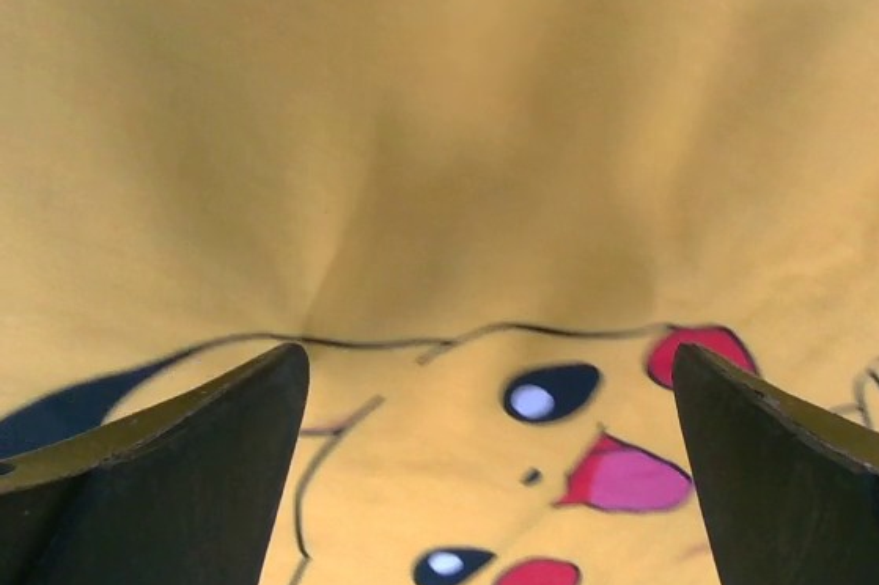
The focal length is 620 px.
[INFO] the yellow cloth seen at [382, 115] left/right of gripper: left
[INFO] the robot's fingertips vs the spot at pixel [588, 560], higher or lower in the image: higher
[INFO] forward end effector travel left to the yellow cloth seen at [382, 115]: 1.0 in
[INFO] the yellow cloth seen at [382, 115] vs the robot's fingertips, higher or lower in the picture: higher
